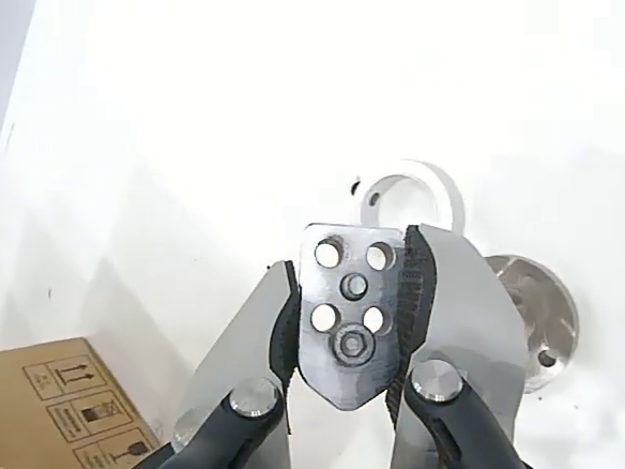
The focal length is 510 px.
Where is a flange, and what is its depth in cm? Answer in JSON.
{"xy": [544, 330], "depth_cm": 19.5}
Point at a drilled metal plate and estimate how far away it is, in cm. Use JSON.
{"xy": [348, 317], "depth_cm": 11.3}
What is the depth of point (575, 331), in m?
0.191
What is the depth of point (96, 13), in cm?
36.4
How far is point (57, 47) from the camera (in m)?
0.398
